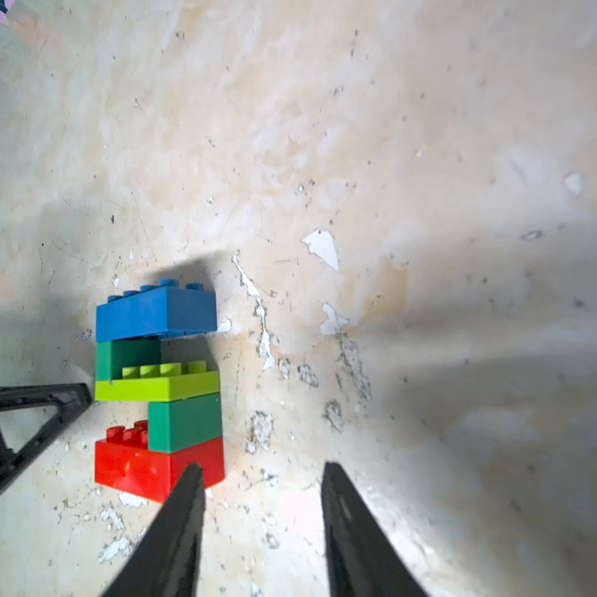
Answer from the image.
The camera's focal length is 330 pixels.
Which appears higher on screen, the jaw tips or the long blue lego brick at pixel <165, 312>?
In the picture, the long blue lego brick at pixel <165, 312> appears higher than the jaw tips.

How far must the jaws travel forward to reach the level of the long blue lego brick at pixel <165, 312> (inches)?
2.5 in or so.

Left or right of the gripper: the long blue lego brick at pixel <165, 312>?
Left, that's it.

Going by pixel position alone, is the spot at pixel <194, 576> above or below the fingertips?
The spot at pixel <194, 576> appears below the fingertips in the shot.

